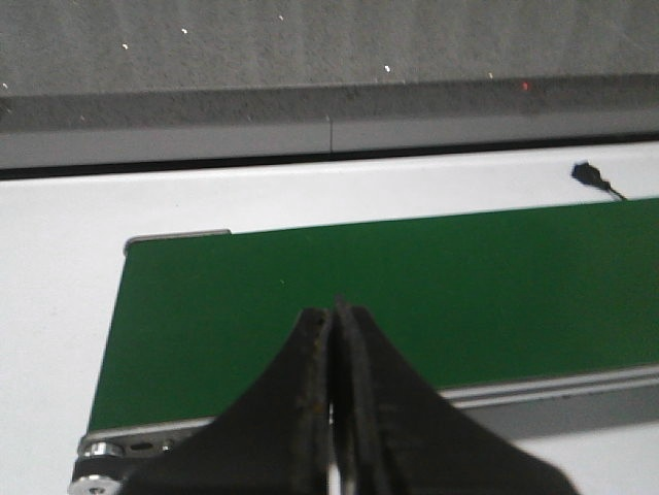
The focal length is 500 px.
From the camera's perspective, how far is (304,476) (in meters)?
0.058

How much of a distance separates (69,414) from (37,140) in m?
0.310

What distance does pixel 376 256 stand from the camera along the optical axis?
37.8 centimetres

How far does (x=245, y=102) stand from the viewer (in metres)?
0.525

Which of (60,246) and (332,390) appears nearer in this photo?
(332,390)

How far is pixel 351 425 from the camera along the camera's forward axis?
3.39 inches

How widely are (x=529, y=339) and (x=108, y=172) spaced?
0.469m

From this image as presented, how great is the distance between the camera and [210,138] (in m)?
0.556

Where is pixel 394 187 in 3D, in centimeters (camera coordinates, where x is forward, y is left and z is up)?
(55.5, -7.1, 4.1)

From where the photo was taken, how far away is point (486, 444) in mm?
65

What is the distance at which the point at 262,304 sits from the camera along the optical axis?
1.127 ft

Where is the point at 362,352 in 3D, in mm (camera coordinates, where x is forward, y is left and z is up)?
(95, -6, -24)

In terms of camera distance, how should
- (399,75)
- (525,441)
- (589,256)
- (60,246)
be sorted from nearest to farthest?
1. (525,441)
2. (589,256)
3. (60,246)
4. (399,75)

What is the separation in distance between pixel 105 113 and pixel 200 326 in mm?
298

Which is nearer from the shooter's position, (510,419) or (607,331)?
(607,331)

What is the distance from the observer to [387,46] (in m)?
0.517

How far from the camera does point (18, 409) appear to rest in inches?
14.02

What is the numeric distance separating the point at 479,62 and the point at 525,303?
0.297 m

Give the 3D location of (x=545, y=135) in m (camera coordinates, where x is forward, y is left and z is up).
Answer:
(0.605, -0.256, 0.106)

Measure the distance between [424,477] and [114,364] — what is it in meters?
0.293

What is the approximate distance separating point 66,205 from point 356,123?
318mm

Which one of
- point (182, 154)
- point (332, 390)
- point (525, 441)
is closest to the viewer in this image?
point (332, 390)

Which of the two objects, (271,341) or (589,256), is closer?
(271,341)
